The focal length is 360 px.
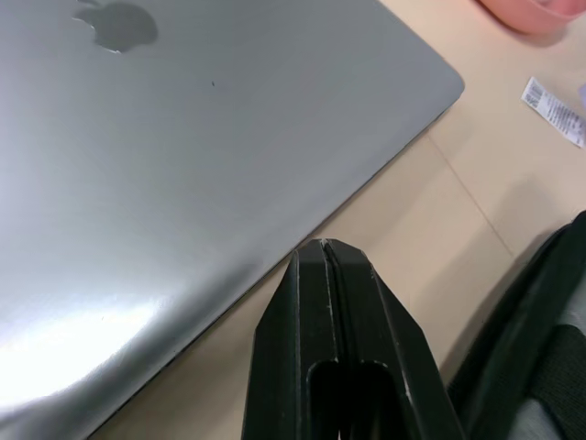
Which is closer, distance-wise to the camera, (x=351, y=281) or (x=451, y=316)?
(x=351, y=281)

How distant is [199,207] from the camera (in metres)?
0.114

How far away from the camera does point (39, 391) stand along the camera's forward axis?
0.084m

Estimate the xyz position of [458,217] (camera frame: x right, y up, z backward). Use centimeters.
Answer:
(8.3, 0.1, -18.0)

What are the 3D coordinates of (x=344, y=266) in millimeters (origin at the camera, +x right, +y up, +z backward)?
(11, -10, -77)

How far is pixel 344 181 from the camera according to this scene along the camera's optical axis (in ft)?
0.471

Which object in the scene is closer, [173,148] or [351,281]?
[351,281]

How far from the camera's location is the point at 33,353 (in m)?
0.087

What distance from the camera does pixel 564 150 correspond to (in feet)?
0.858

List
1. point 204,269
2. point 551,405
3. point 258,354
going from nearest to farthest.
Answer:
1. point 258,354
2. point 204,269
3. point 551,405

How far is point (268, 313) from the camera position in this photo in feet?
0.228

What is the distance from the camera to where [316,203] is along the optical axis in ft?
0.434

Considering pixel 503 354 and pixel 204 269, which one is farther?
pixel 503 354

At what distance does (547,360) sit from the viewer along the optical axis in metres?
0.154

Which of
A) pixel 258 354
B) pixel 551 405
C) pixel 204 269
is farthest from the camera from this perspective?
pixel 551 405

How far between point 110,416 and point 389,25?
0.717 feet

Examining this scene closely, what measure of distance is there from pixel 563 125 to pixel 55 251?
1.124 ft

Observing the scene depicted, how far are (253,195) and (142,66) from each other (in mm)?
64

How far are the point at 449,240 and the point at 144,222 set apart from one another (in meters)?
0.135

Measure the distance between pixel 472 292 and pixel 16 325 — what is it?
0.166m

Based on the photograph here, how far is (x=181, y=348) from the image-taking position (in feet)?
0.322

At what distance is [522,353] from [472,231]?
0.192 ft

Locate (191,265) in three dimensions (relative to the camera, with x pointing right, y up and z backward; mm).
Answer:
(-30, -13, -106)
